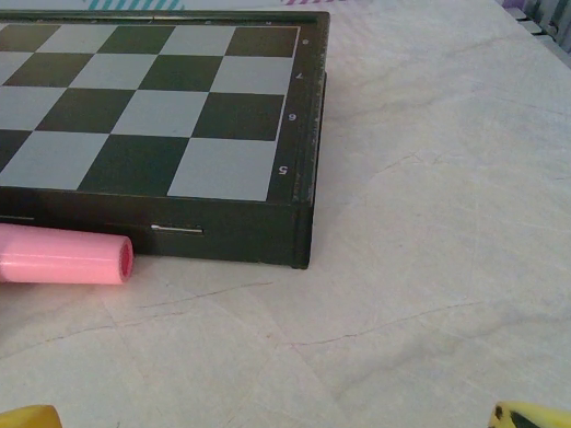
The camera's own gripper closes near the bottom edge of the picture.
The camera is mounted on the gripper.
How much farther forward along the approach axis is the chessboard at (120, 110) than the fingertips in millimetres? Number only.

161

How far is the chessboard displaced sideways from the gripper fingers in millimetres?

77 to the left

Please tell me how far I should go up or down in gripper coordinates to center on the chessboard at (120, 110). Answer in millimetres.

47 up

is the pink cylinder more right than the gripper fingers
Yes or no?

No.

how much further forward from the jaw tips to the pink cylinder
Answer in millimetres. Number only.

95

